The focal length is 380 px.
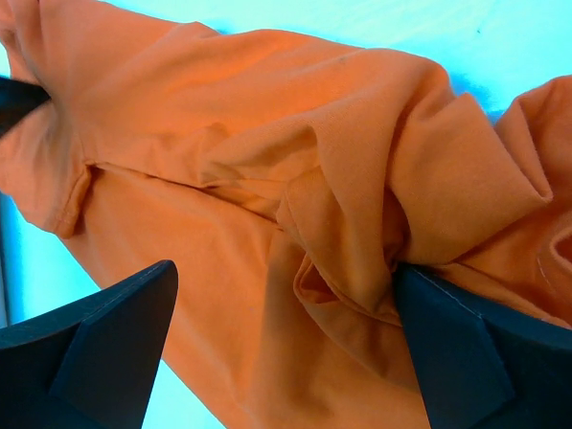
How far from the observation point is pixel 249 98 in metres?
0.179

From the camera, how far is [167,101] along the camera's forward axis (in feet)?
0.713

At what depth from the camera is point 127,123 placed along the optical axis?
240mm

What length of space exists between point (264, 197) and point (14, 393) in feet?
0.415

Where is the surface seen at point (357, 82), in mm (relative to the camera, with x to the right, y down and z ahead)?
(26, -48, 139)

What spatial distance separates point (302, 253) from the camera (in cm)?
16.2

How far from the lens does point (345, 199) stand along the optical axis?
0.405ft

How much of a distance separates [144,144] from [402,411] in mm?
195

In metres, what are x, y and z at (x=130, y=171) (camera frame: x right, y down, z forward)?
(-0.099, -0.027, 0.241)

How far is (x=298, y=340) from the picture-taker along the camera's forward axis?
0.523 ft

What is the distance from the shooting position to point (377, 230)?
0.402 ft

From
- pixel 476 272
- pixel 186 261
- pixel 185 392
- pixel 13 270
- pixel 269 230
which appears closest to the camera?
pixel 476 272

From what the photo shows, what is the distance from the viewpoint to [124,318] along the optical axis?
10.3cm

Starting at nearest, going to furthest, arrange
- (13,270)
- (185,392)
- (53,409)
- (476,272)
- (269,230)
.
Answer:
1. (53,409)
2. (476,272)
3. (269,230)
4. (185,392)
5. (13,270)

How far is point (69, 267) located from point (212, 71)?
24.4 centimetres

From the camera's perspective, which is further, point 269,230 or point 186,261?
point 186,261

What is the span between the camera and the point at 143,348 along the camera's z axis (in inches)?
4.57

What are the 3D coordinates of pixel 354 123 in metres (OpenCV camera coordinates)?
(0.022, -0.030, 0.122)

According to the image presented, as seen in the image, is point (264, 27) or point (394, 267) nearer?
point (394, 267)

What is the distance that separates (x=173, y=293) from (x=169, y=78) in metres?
0.131

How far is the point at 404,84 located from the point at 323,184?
0.138 feet

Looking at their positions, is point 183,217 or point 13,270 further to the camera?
point 13,270

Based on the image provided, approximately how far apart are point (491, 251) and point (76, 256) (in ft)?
0.994
